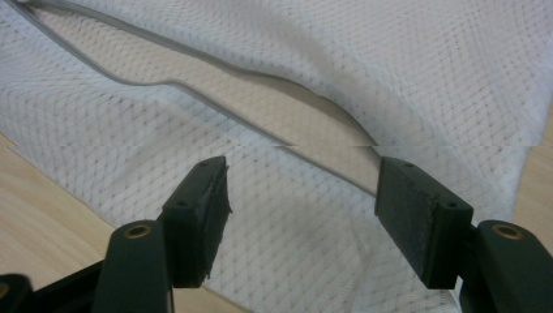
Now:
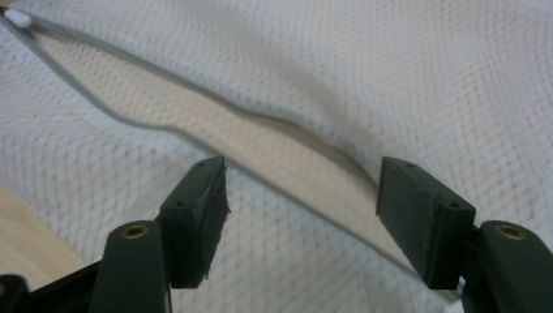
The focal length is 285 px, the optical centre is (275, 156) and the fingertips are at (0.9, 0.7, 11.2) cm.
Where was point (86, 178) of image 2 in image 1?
[96, 129]
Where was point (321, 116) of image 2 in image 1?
[310, 69]
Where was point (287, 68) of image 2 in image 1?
[278, 29]
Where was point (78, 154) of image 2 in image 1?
[87, 108]
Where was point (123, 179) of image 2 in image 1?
[130, 128]
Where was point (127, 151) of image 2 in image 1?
[132, 103]
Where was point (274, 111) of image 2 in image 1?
[266, 67]
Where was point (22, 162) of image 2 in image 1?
[35, 119]
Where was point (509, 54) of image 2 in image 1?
[489, 9]
